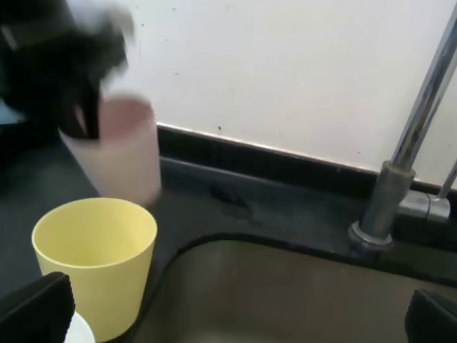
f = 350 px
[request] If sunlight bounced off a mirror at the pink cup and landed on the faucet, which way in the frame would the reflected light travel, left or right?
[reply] right
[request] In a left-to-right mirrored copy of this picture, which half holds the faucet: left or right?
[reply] left
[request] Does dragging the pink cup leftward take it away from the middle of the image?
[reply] yes
